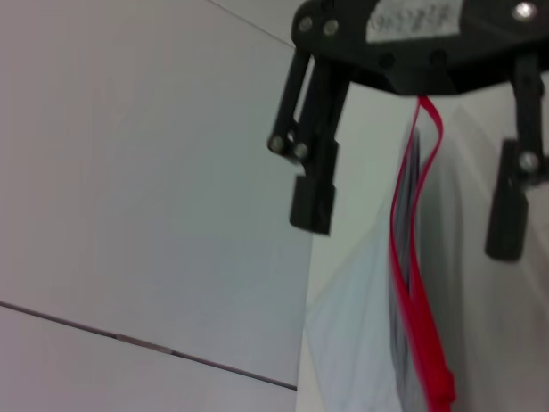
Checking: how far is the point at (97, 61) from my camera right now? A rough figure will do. The depth is 21 inches.
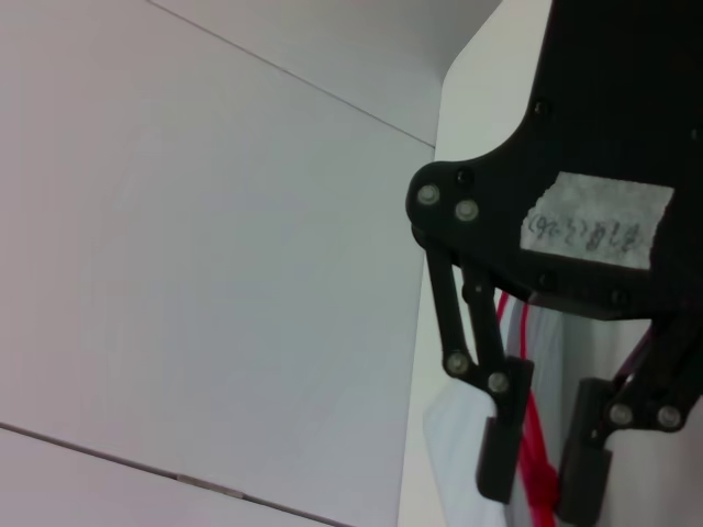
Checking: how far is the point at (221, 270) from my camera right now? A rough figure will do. The depth is 21 inches.
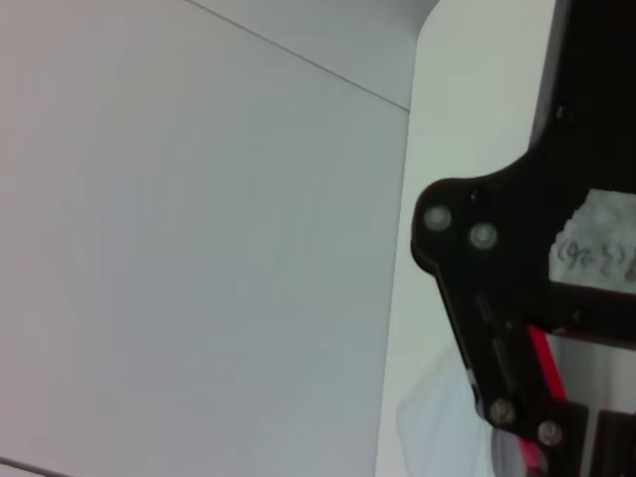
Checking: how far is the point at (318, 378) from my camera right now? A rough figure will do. The depth is 22 inches.
